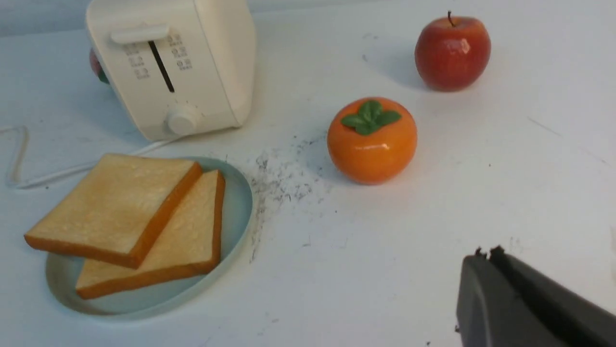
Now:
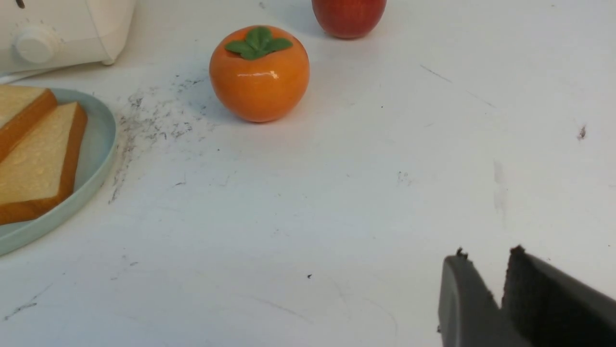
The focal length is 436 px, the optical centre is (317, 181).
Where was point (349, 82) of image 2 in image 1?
[454, 138]
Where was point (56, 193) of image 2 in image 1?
[210, 257]
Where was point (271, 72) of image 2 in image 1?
[384, 145]
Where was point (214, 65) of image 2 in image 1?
[332, 138]
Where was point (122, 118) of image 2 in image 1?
[253, 180]
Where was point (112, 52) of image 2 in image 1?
[241, 118]
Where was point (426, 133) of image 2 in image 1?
[537, 195]
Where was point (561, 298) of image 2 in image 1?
on the gripper
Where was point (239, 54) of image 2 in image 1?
[354, 128]
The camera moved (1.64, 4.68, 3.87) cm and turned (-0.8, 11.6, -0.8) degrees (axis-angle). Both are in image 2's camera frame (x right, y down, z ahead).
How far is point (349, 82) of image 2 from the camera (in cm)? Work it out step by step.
Match in image 1: (454, 138)
Lens distortion: small
With the camera's turn undone = (454, 138) rotated by (0.8, -11.6, 0.8) degrees = (362, 135)
Shift in y = 135 - 82 = 53 px
Pixels from centre = 135 - 181 = -46 px
Depth = (focal length × move down - pixels from centre × move ahead) / shift = (436 × 4.68 - (-46) × 3.87) / 53 = (2040.48 - (-178.02)) / 53 = 2218.5 / 53 = 41.9 cm
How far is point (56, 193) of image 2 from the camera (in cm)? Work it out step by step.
Match in image 1: (210, 257)
Lens distortion: small
With the camera's turn undone = (210, 257) rotated by (0.8, -11.6, 0.8) degrees = (109, 254)
Shift in y = 254 - 193 = 61 px
Pixels from centre = 254 - 181 = 73 px
Depth = (focal length × move down - pixels from centre × move ahead) / shift = (436 × 4.68 - 73 × 3.87) / 61 = (2040.48 - 282.51) / 61 = 1757.97 / 61 = 28.8 cm
